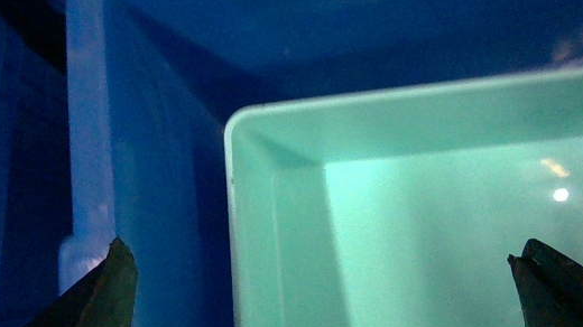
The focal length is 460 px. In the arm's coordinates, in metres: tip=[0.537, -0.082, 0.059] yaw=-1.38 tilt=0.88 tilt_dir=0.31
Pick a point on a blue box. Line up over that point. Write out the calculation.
Blue box: at (207, 16)
Going straight down, the gripper lands at: (348, 299)
Error right in the image ≈ -0.052 m
Error up in the image ≈ 0.119 m
Image right, in the arm's axes = (cos(yaw), sin(yaw)) = (cos(-1.38), sin(-1.38)) = (0.190, -0.982)
Image up, in the arm's axes = (-sin(yaw), cos(yaw)) = (0.982, 0.190)
Move = error right × image right + error up × image up = -0.052 × (0.190, -0.982) + 0.119 × (0.982, 0.190) = (0.107, 0.074) m
Target = tip + move = (0.537, -0.082) + (0.107, 0.074) = (0.644, -0.008) m
Length of the move = √(0.107² + 0.074²) = 0.130 m
Already lined up (within 0.02 m)? 0.130 ≥ 0.02, so no
